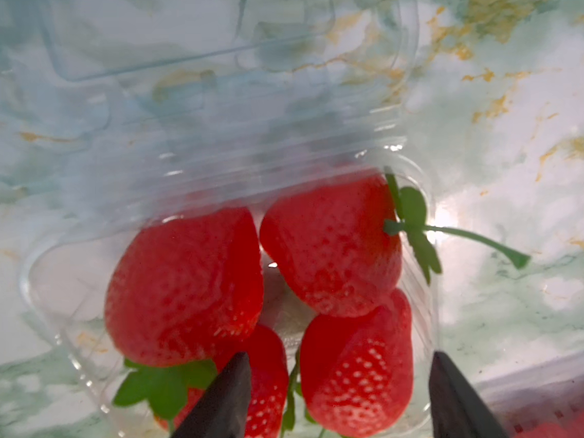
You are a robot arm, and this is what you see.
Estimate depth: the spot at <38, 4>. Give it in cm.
approx. 8.9 cm
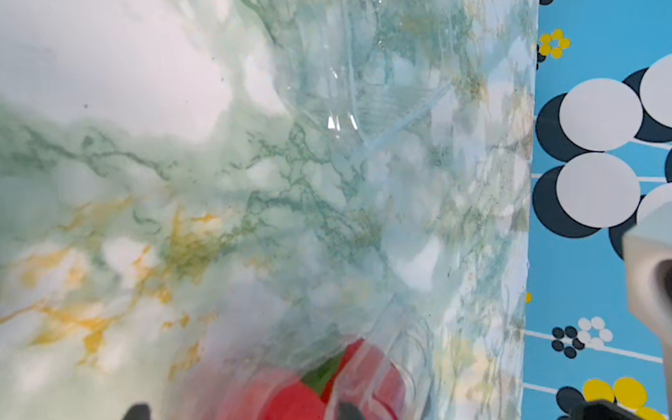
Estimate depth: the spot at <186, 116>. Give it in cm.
approx. 14.0 cm
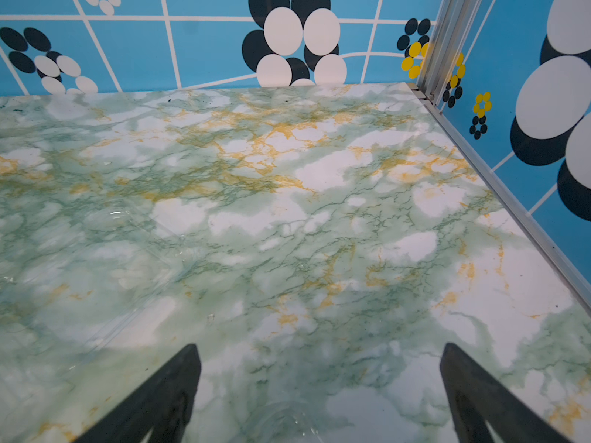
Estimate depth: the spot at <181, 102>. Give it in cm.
approx. 33.9 cm
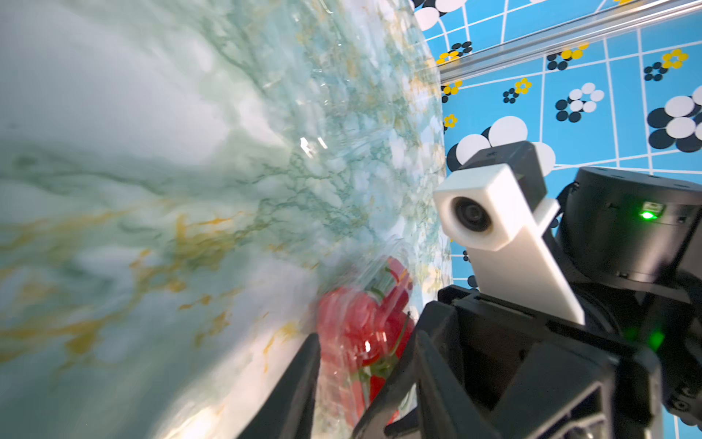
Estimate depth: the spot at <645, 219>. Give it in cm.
approx. 13.6 cm
